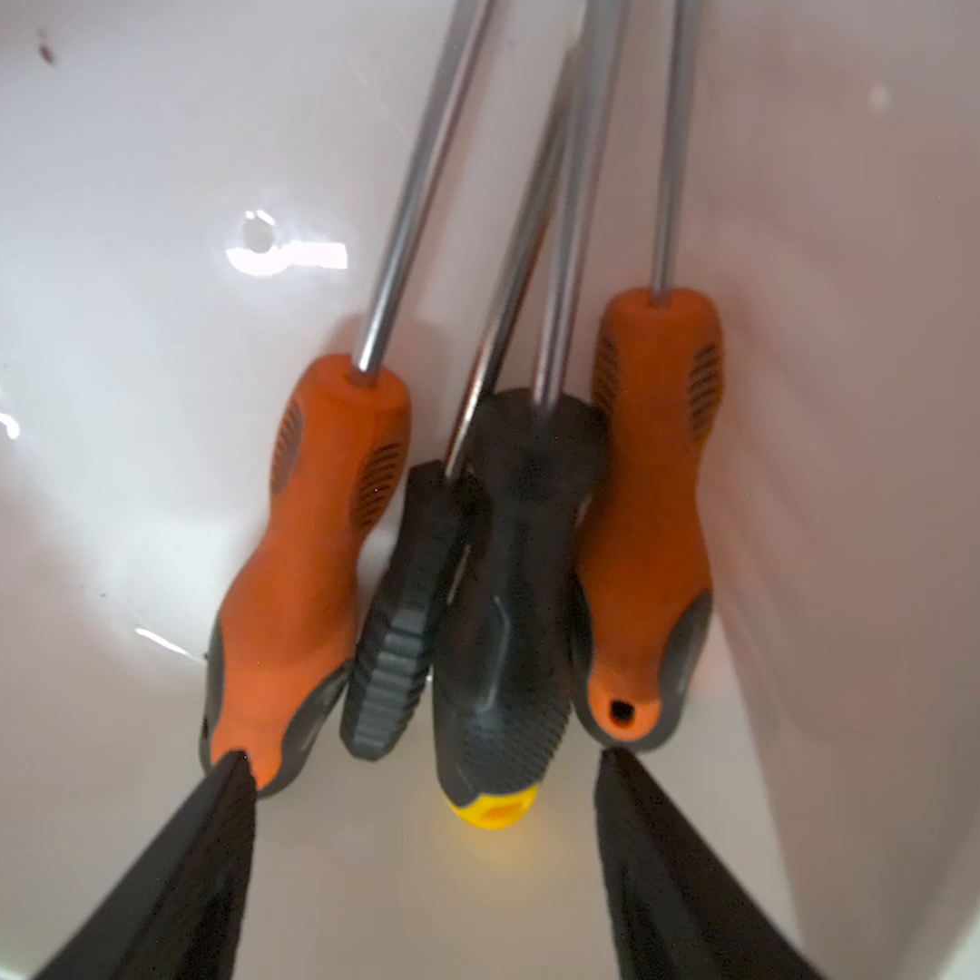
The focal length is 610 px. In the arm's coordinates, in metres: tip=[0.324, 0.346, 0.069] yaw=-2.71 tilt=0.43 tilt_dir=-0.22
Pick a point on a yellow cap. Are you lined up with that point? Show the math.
Yellow cap: pixel (496, 810)
Spot straight below the gripper: (478, 712)
Error right in the image ≈ 0.003 m
Error up in the image ≈ -0.023 m
Image right, in the arm's axes = (cos(yaw), sin(yaw)) = (cos(-2.71), sin(-2.71)) = (-0.908, -0.418)
Image up, in the arm's axes = (-sin(yaw), cos(yaw)) = (0.418, -0.908)
Move = error right × image right + error up × image up = 0.003 × (-0.908, -0.418) + (-0.023) × (0.418, -0.908) = (-0.012, 0.020) m
New position = tip + move = (0.324, 0.346) + (-0.012, 0.020) = (0.312, 0.366) m
Distance to move = √((-0.012)² + 0.020²) = 0.023 m
Lined up (within 0.02 m)? 0.023 ≥ 0.02, so no
